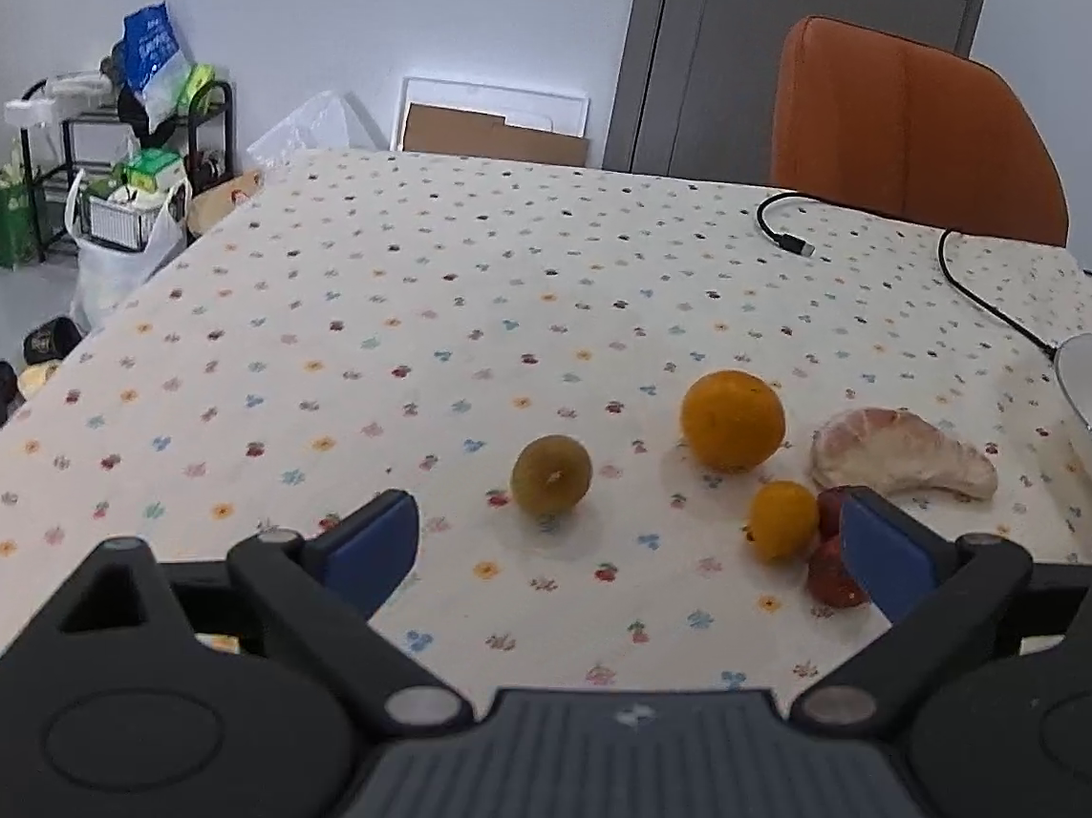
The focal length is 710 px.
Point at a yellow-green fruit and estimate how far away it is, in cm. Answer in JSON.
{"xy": [552, 476], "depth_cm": 22.1}
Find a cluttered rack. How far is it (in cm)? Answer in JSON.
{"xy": [125, 142], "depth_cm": 152.1}
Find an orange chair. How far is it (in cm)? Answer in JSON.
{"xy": [913, 133], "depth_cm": 75.4}
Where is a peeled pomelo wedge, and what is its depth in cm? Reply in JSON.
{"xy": [904, 457], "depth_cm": 27.3}
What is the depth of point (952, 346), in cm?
40.1
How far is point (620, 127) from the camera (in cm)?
171.3
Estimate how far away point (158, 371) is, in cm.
24.5
